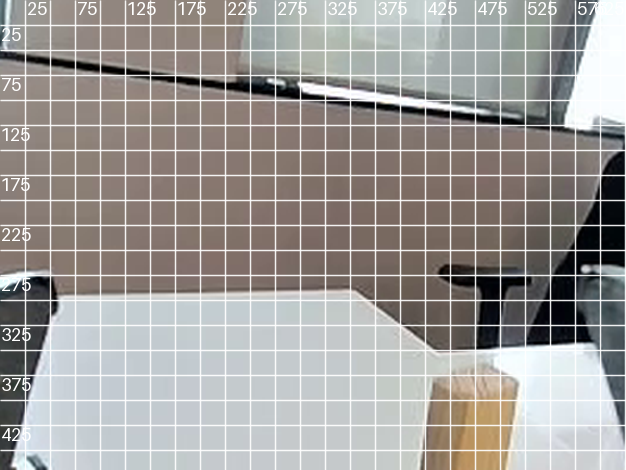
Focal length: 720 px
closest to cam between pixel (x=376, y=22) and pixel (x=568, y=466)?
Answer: pixel (x=568, y=466)
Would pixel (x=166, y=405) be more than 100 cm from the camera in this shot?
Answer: no
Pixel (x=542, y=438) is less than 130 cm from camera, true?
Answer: yes
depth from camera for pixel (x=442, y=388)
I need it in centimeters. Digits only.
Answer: 22.3
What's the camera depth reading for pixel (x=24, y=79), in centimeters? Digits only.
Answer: 133.5
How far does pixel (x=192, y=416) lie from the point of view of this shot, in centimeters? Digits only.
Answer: 64.9
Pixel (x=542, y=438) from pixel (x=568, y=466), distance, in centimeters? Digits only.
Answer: 4.5
